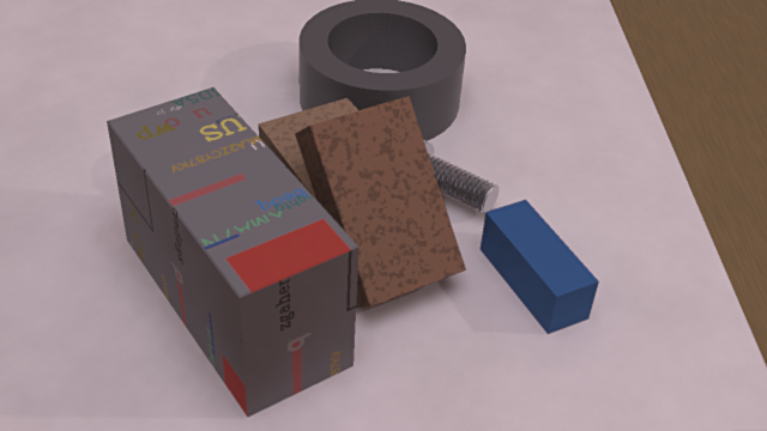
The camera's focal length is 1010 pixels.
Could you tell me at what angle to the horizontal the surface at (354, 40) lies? 90°.
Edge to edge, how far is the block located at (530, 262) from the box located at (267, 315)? 109 mm.
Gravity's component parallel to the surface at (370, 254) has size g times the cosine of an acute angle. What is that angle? 45°.
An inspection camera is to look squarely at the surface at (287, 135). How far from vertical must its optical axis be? 0°.
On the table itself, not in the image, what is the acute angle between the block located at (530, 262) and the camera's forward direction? 29°.
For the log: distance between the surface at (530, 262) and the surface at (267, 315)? 165 mm.
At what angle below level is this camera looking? 42°.
